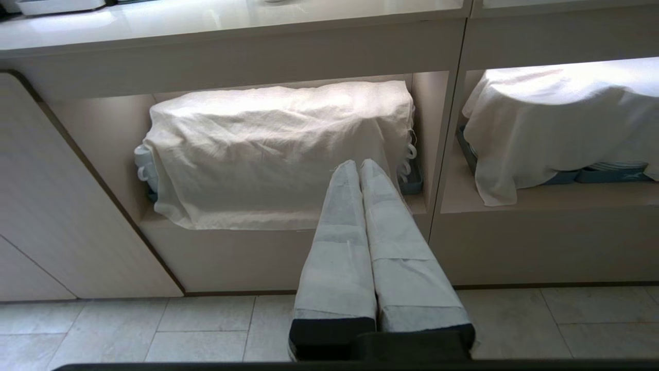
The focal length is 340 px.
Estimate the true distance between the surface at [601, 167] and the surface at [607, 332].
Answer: Close to 524 mm.
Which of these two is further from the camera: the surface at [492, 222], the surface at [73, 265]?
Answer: The surface at [73, 265] is farther.
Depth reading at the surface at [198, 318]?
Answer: The camera is 1152 mm from the surface at [198, 318].
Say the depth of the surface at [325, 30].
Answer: I'd estimate 559 mm.
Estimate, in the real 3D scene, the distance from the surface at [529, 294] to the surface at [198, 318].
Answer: It comes to 1124 mm.
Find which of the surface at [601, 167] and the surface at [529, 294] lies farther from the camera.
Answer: The surface at [529, 294] is deeper.
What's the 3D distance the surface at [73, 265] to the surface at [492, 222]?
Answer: They're about 1280 mm apart.
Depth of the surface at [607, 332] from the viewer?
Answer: 1017 mm.
